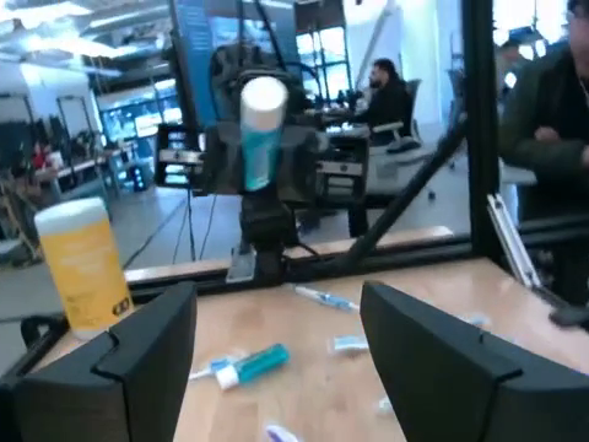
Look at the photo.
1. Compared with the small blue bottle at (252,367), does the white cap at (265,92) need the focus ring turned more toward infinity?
No
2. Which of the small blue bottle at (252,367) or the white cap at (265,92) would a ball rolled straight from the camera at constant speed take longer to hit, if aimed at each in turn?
The small blue bottle
